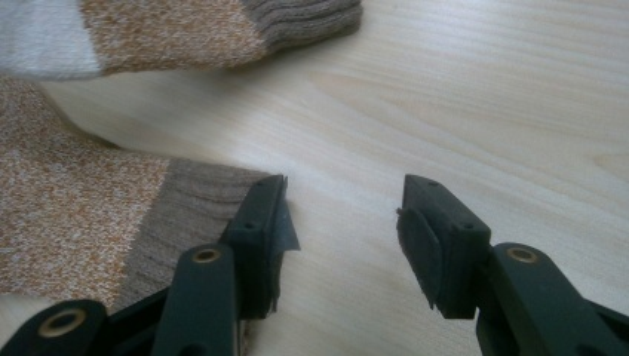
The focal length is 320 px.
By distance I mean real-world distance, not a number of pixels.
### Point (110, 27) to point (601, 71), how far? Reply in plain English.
The distance is about 218 millimetres.

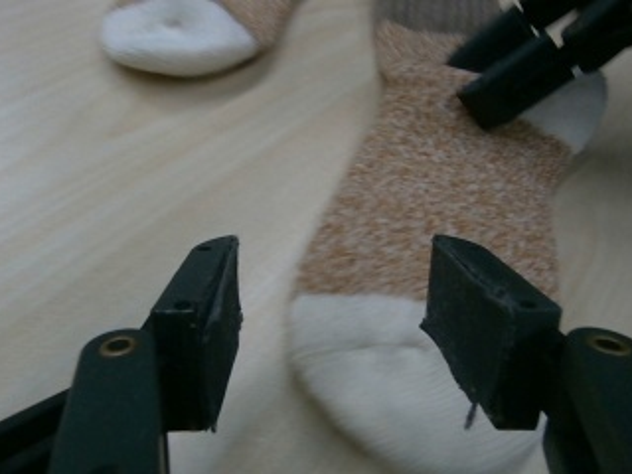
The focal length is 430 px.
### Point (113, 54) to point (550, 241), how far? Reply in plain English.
The distance is about 225 millimetres.

